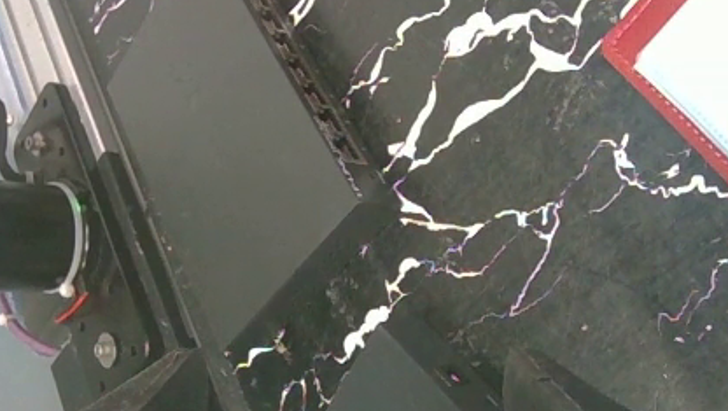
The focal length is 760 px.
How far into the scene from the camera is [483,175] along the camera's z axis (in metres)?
0.264

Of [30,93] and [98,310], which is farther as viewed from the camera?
[30,93]

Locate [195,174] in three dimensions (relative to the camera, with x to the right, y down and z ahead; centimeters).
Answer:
(-7.4, -1.3, 33.5)

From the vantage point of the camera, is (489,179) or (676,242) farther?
(489,179)

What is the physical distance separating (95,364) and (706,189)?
0.344m

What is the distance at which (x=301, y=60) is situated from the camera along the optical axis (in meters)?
0.316

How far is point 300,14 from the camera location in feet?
1.087

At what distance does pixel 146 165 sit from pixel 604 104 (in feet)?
0.716

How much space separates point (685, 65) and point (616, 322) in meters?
0.077

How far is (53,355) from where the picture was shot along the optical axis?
0.473m

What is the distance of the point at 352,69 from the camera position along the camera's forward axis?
309 millimetres

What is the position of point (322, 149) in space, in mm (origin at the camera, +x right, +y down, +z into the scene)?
(-15, -20, 283)

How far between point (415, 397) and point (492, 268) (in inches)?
2.02

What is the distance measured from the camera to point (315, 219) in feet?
0.929

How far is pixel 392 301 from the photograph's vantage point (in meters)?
0.289

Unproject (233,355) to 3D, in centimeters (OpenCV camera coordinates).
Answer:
(-6.1, 7.1, 35.1)

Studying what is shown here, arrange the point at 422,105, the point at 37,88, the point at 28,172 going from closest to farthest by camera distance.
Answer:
the point at 422,105
the point at 28,172
the point at 37,88

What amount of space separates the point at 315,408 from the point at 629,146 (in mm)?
165

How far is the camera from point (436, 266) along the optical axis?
0.903 feet

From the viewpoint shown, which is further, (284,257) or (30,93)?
(30,93)

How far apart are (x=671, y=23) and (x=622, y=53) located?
1.7cm

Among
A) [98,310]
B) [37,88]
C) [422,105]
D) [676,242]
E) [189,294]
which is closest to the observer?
[676,242]

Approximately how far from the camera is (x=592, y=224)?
0.236 meters
